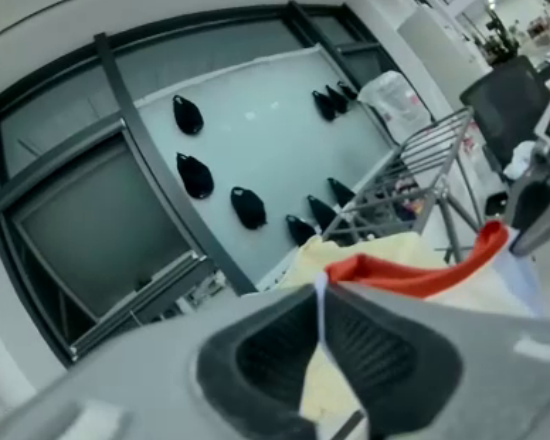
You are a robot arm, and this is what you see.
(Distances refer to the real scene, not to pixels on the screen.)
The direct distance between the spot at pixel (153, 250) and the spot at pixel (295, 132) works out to 1.098 metres.
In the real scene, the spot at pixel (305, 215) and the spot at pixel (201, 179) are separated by 0.625 metres, point to point.
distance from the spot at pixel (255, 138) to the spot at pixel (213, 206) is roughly 0.484 metres
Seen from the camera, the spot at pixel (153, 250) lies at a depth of 1.094 metres.
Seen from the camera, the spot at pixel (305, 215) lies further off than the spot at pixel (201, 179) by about 0.214 metres.
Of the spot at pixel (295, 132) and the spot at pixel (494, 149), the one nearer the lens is the spot at pixel (494, 149).
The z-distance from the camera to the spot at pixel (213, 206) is 1.136 metres.
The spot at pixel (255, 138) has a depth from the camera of 1.251 metres.
